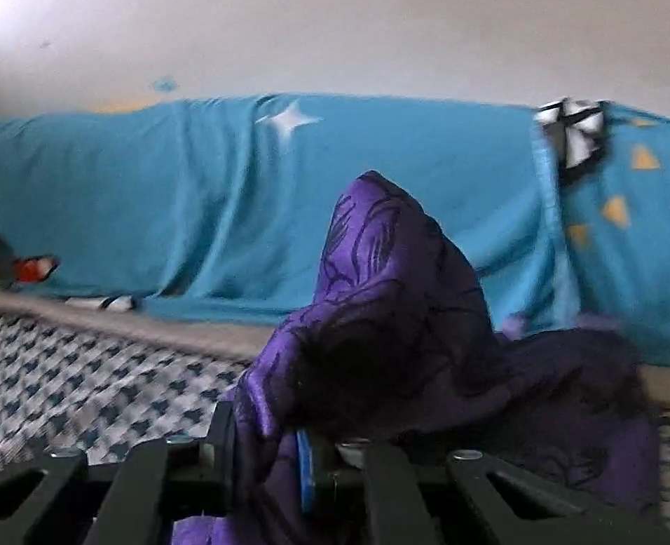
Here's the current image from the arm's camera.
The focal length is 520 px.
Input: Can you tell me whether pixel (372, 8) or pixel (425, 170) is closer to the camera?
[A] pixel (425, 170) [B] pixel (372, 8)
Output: [A] pixel (425, 170)
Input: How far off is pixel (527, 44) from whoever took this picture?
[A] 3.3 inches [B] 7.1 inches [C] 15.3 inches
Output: [C] 15.3 inches
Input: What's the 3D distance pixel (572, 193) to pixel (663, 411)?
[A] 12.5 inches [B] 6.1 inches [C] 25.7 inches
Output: [B] 6.1 inches
